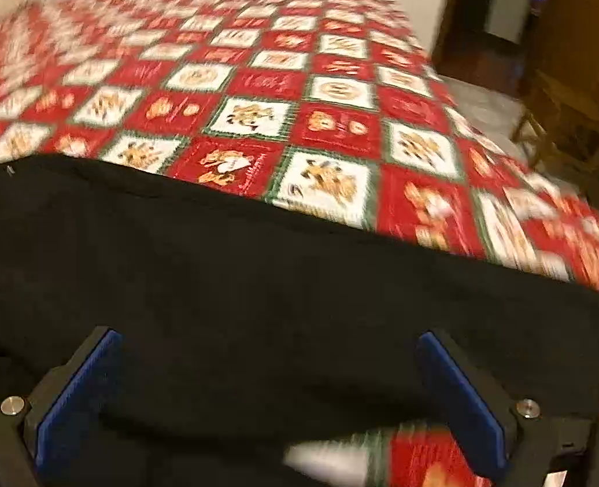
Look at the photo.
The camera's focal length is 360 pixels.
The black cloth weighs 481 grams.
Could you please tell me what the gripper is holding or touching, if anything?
The gripper's jaws are open and over a black cloth, but it isn't clear whether they are touching it.
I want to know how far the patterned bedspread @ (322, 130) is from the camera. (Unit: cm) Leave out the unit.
37.0
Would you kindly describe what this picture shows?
A gripper with two blue-padded jaws is over a large black cloth lying on a red and white checked cover with festive-looking designs, with some wooden furniture in the background.
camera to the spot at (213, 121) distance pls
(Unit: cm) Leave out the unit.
37.3
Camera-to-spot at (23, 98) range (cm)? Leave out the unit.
39.8
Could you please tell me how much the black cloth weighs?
481 grams
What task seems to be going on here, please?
It looks like a dark piece of fabric is being handled, perhaps to fold it or spread it out.
